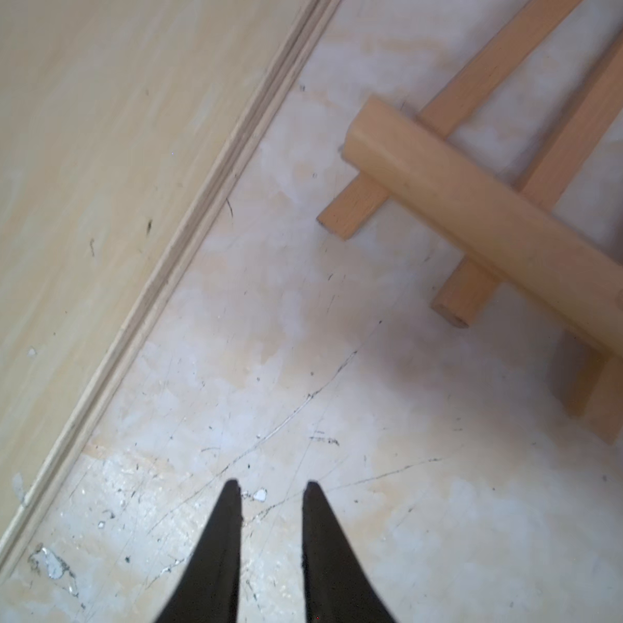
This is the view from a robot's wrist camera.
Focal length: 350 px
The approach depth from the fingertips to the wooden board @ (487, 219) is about 9.4 centimeters.
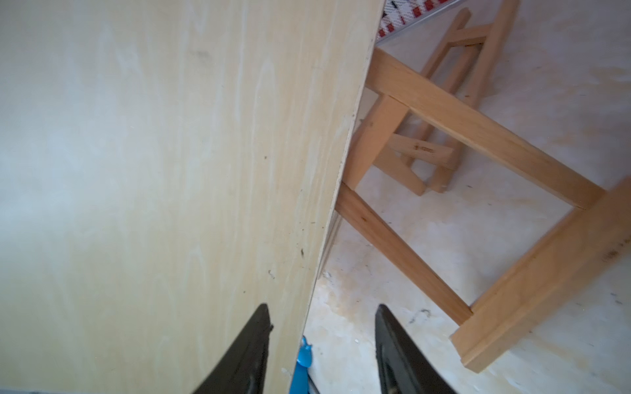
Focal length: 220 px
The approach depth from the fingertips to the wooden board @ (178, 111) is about 6.0 centimeters.
